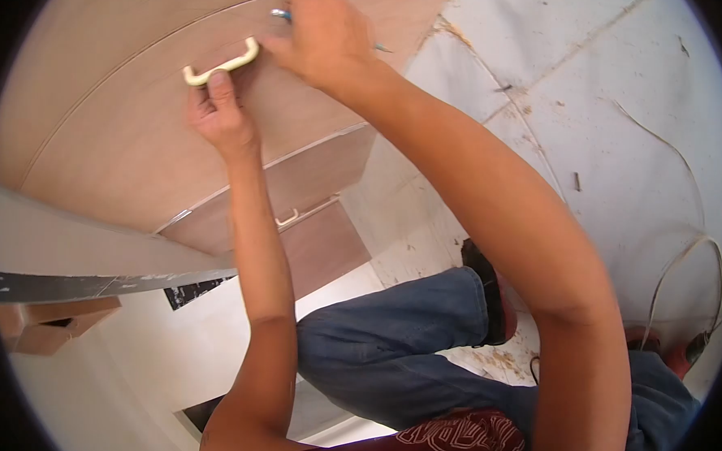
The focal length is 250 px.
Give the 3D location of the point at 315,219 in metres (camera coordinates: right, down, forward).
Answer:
(-0.257, -0.034, 1.400)

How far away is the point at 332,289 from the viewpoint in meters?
1.463

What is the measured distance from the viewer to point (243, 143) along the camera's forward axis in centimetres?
24.4

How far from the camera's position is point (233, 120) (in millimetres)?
218

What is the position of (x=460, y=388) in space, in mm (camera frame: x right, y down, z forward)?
(169, 282, 338)

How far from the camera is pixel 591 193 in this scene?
229mm

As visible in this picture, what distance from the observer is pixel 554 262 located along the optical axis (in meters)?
0.119

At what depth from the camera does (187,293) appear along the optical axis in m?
1.399

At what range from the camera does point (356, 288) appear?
1510mm

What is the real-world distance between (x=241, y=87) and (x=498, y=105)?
0.362 meters

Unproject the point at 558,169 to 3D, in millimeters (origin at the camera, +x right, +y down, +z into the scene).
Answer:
(279, -77, 265)

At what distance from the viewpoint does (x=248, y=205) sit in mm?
294

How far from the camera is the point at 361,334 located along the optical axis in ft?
1.192
